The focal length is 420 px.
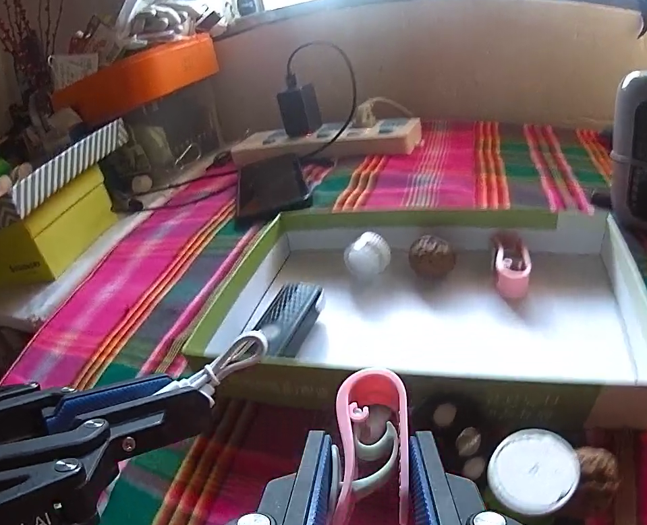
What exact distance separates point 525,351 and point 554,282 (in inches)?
2.59

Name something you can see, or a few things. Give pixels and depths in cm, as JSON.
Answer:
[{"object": "pink clip", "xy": [374, 426], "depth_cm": 11.5}]

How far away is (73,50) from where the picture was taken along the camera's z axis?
20.14 inches

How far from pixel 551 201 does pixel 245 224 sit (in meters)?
0.29

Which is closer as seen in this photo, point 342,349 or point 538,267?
point 342,349

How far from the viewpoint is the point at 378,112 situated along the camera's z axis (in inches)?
22.32

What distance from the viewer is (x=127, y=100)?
1.746ft

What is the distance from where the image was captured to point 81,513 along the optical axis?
2.98 inches

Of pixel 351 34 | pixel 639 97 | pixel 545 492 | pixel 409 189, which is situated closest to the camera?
pixel 545 492

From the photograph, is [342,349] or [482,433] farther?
[342,349]

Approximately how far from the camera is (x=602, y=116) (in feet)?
1.60

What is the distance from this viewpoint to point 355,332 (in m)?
0.24

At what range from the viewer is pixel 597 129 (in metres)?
0.49

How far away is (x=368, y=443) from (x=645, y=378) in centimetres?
15.2

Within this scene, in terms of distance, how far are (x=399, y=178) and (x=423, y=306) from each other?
7.75 inches

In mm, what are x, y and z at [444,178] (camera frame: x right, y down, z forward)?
(117, -86, 394)

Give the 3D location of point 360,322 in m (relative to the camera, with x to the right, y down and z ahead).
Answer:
(0.022, 0.036, 0.248)

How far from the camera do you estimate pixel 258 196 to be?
432 millimetres
